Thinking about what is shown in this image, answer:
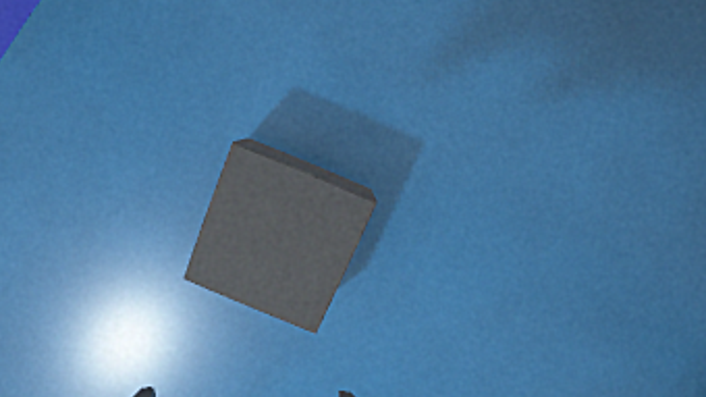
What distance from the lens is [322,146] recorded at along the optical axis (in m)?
0.23

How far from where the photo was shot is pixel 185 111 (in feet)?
0.74

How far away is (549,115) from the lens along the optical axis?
230mm

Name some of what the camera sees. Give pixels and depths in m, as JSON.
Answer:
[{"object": "box", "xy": [279, 233], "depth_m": 0.199}]

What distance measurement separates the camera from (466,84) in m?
0.23

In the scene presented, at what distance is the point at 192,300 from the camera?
0.789 ft

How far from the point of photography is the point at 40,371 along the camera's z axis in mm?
246

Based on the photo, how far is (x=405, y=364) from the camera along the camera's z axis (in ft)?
0.82

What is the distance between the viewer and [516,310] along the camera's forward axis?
9.70 inches
